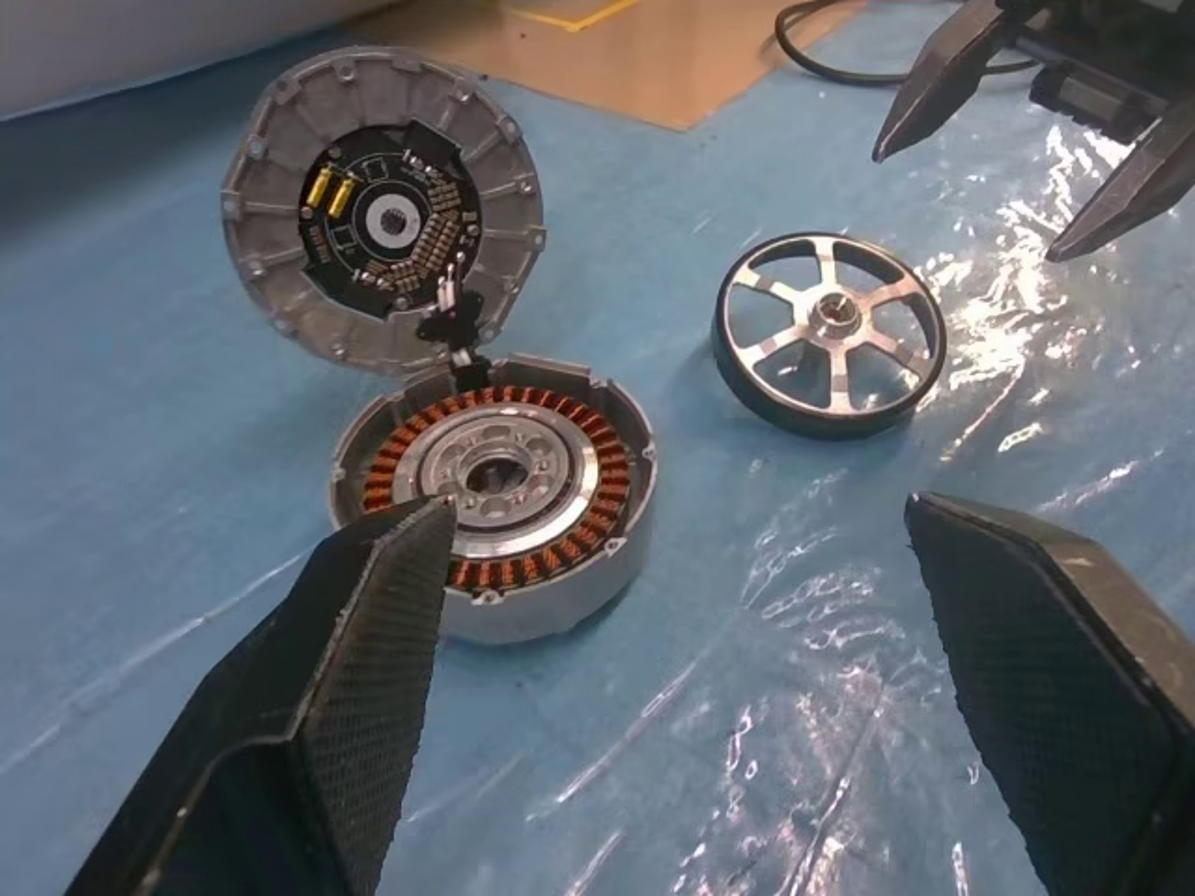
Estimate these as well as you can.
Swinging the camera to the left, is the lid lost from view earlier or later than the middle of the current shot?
Later
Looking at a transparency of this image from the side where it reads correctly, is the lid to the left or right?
Left
